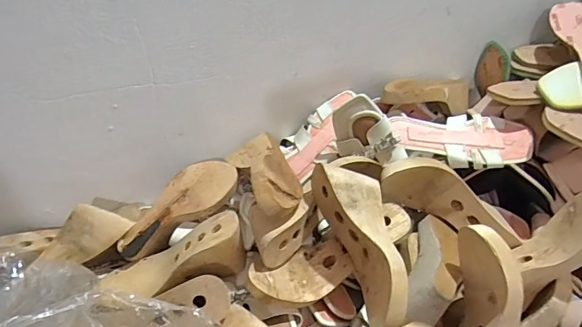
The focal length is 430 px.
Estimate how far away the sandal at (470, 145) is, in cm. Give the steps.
Edge pixels: (396, 138), (533, 139)
Actual size ≈ 22.7 cm
Apparent size = √((533 − 396)² + (139 − 138)²) = 137 px
Depth = focal length × actual size / apparent size = 430 × 22.7 / 137 = 71.2 cm
